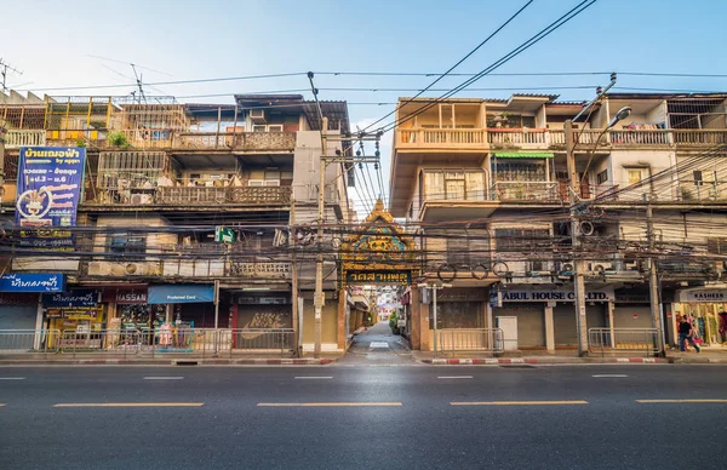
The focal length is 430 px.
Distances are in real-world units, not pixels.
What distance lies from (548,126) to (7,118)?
109 feet

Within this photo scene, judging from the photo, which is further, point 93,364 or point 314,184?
point 314,184

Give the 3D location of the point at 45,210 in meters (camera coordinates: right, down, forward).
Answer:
(-17.01, -1.33, 23.06)

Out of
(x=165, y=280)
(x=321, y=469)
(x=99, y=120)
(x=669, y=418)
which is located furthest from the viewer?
(x=99, y=120)

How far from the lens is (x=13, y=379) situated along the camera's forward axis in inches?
468

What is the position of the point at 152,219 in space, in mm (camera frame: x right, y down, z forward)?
(-11852, -849, 24172)

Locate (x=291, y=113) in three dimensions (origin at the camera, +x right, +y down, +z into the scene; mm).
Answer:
(-4561, -7704, 27281)

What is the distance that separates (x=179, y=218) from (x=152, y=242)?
203 centimetres

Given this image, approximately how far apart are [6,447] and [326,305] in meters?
18.2

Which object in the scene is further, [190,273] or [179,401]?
[190,273]

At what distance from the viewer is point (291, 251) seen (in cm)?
1825

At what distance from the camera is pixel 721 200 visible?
23.2 meters

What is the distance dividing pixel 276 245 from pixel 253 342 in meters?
5.37

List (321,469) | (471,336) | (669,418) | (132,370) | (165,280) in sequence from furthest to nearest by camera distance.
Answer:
1. (165,280)
2. (471,336)
3. (132,370)
4. (669,418)
5. (321,469)

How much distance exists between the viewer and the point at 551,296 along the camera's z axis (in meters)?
23.5

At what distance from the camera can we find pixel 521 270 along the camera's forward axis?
23.2 m

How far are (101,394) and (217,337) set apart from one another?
9.50m

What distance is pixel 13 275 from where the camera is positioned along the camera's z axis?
22453 millimetres

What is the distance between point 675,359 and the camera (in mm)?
17734

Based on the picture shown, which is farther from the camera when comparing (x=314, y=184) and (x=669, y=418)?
(x=314, y=184)

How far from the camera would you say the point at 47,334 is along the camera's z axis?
19.6m

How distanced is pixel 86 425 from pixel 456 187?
20.7 meters

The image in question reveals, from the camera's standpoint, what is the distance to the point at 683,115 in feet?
84.0
